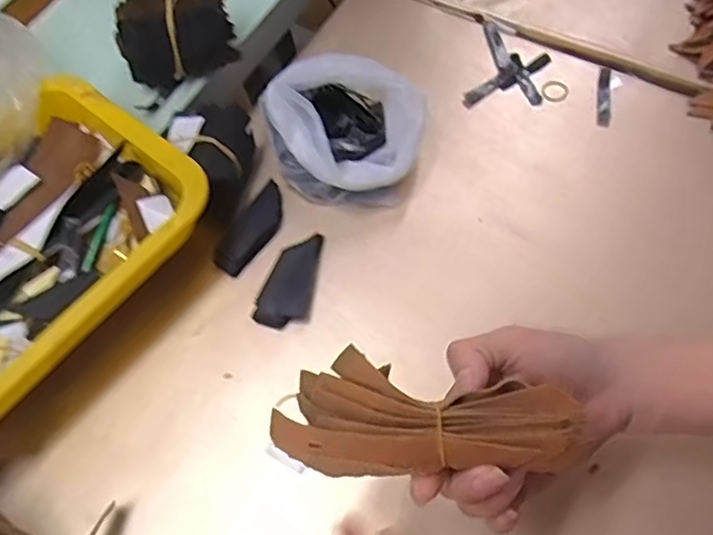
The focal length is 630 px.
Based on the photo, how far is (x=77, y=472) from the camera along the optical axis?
432 millimetres

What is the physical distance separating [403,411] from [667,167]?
33.0cm

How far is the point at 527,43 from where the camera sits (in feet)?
1.824

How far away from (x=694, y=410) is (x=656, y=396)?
0.021 metres

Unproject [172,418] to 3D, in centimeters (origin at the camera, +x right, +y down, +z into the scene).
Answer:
(-12.9, 10.6, 44.2)

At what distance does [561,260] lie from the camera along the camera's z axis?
463mm

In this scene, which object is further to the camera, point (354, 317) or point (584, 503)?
point (354, 317)

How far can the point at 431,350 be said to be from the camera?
45.0 cm

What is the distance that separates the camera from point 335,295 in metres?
0.468

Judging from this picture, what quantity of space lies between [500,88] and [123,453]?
0.413 metres

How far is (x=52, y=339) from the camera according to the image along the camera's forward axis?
16.91 inches

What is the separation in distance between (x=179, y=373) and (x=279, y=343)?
76 millimetres

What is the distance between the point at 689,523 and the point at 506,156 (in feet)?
0.946

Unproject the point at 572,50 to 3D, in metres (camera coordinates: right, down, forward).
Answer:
(0.187, -0.188, 0.546)

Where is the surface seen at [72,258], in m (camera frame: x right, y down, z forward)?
(-0.203, -0.006, 0.451)

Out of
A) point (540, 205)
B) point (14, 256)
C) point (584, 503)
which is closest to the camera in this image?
point (584, 503)

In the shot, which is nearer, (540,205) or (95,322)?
(95,322)

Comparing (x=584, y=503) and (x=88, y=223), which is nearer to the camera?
(x=584, y=503)

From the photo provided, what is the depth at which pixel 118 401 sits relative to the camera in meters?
0.452

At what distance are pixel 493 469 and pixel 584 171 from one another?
291 mm

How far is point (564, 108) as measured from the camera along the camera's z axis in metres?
0.525

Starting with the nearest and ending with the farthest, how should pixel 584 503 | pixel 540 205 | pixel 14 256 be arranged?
pixel 584 503 < pixel 14 256 < pixel 540 205

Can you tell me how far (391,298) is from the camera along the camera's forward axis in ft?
1.523
